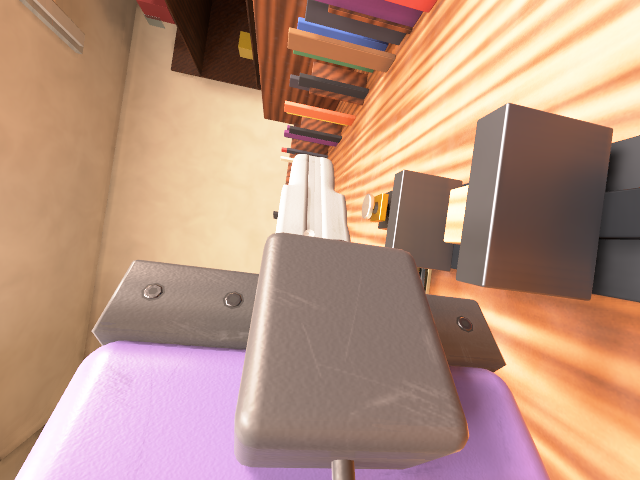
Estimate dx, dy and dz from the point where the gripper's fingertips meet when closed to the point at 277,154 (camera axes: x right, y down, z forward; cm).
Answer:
(-53.5, -105.5, 349.6)

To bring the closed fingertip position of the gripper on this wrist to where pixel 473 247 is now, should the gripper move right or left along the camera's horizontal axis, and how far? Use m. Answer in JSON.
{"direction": "right", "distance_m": 0.119}

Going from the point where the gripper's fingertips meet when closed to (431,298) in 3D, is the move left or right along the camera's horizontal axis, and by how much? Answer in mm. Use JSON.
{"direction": "right", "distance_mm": 37}

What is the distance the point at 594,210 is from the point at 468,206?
0.086 meters

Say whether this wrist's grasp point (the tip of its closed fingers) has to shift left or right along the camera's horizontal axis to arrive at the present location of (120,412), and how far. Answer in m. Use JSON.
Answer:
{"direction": "left", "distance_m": 0.028}

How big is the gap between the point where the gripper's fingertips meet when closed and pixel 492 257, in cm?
13.9

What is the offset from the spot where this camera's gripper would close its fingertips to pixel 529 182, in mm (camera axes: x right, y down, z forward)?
(153, -7, 47)

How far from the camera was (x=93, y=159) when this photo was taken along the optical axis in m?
3.012

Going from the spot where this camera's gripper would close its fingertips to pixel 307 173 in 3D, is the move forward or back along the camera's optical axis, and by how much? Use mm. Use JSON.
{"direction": "back", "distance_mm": 24}

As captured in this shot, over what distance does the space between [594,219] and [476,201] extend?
0.085m

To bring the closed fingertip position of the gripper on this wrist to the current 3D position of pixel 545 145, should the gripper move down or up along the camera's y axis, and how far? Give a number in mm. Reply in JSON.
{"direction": "up", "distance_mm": 34}

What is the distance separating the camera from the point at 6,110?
2.024 meters

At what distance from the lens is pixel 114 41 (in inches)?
121.04

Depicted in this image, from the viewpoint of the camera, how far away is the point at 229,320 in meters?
0.064

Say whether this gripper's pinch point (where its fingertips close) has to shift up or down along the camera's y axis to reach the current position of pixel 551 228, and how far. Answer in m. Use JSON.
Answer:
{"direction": "down", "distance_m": 0.025}

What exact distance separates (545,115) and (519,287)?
12.3cm

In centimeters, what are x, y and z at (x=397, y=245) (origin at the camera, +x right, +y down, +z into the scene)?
(10.5, 0.7, 38.9)

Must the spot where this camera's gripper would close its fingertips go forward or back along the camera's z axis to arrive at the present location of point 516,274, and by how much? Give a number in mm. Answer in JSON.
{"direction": "forward", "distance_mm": 46}

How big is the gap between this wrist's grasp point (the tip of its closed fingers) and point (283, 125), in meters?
3.811

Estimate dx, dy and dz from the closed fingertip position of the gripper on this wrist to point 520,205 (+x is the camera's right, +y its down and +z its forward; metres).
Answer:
(0.146, 0.009, 0.046)
